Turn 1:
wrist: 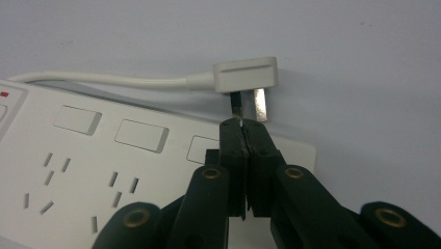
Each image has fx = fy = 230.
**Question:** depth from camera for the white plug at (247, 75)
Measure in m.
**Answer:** 0.12 m

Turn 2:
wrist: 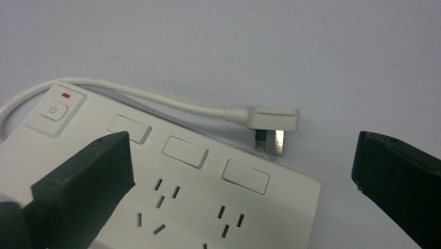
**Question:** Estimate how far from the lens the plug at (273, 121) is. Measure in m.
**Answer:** 0.16 m

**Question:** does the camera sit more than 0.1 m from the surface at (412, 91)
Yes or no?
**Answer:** yes

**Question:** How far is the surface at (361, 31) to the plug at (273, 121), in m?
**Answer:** 0.16 m

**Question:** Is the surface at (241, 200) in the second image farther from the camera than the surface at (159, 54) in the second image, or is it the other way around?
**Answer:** the surface at (159, 54) in the second image

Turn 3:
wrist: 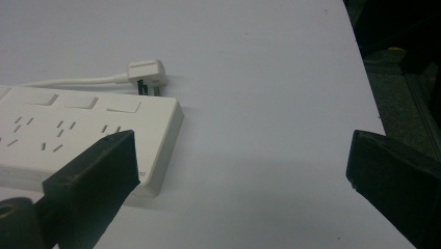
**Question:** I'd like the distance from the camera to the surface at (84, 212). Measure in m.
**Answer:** 0.06 m

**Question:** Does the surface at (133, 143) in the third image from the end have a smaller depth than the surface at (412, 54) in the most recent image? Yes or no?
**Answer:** yes

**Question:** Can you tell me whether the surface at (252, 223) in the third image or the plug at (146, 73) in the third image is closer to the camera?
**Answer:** the surface at (252, 223) in the third image

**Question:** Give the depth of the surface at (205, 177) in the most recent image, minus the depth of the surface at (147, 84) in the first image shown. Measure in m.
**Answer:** 0.05 m

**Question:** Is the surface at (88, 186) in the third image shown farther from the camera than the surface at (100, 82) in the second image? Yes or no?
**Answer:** no

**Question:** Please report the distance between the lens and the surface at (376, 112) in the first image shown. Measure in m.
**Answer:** 0.14 m

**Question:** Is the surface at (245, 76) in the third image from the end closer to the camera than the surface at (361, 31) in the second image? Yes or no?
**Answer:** yes

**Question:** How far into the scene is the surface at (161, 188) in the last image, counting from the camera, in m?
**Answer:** 0.18 m

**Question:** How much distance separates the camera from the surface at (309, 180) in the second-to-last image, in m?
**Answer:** 0.15 m

